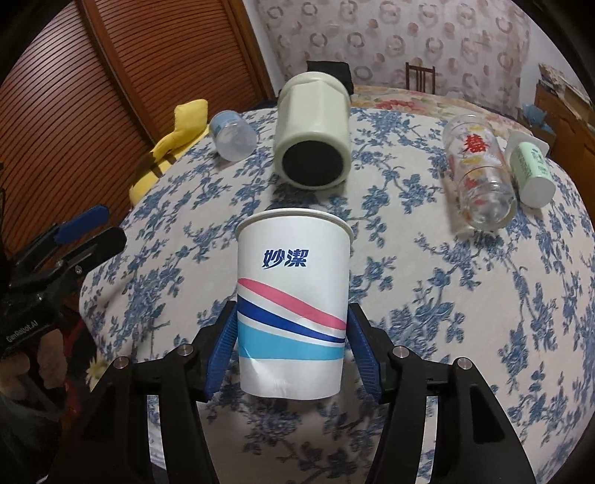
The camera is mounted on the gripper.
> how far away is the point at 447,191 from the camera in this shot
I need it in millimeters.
approx. 176 mm
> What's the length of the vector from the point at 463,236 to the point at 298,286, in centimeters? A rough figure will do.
approx. 15 cm
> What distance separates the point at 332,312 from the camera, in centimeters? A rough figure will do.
approx. 10 cm
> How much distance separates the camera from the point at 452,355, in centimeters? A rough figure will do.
approx. 11 cm
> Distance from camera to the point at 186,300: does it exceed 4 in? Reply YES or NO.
YES
